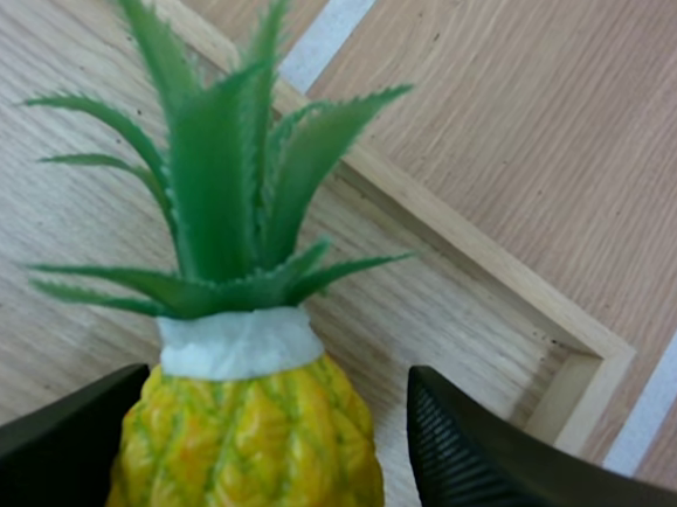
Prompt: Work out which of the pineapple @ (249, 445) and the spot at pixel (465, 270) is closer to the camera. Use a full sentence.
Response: Of the pineapple @ (249, 445) and the spot at pixel (465, 270), the shallower in depth is the pineapple @ (249, 445).

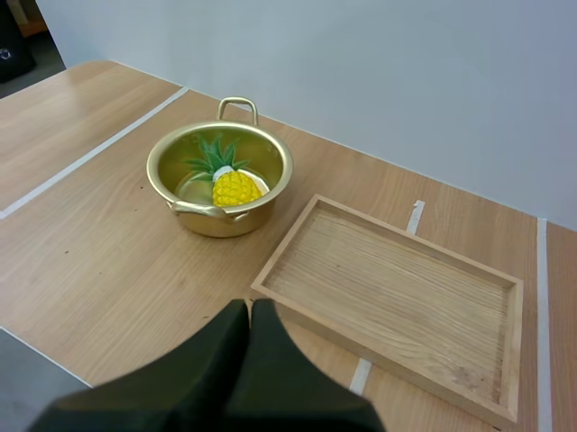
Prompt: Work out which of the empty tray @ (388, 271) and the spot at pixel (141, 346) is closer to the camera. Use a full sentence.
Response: Of the empty tray @ (388, 271) and the spot at pixel (141, 346), the shallower in depth is the spot at pixel (141, 346).

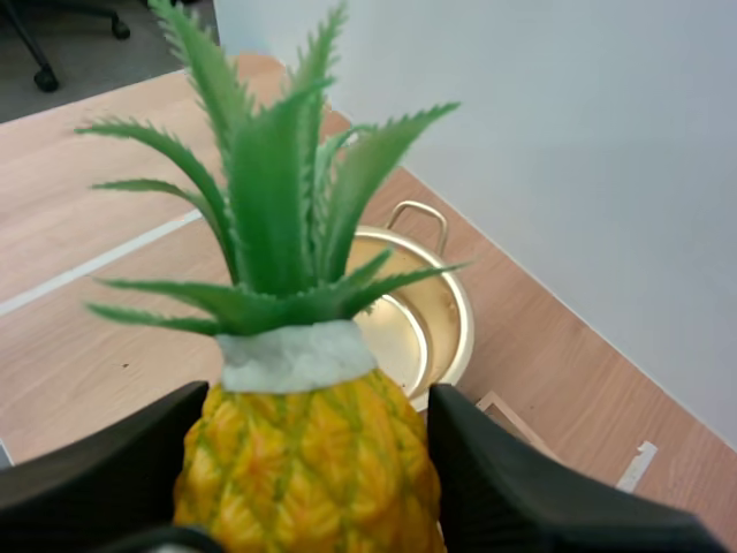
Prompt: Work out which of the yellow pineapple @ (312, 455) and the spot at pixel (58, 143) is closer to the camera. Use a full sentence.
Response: Of the yellow pineapple @ (312, 455) and the spot at pixel (58, 143), the shallower in depth is the yellow pineapple @ (312, 455).

